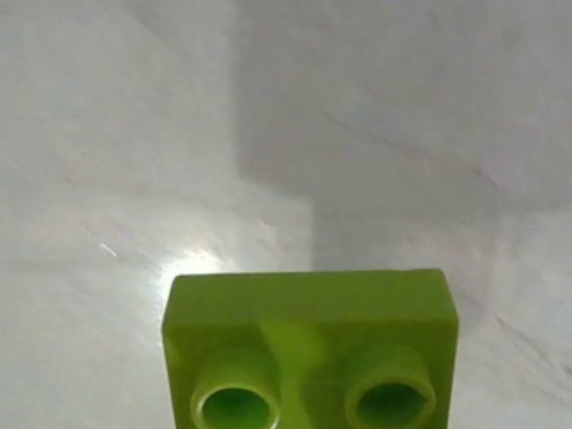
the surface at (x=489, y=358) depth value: 13.6 cm
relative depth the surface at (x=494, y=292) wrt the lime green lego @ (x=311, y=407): 5.2 cm
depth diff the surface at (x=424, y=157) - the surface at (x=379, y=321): 4.7 cm
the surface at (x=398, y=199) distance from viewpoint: 12.5 cm
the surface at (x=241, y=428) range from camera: 7.7 cm
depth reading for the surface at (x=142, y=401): 14.9 cm
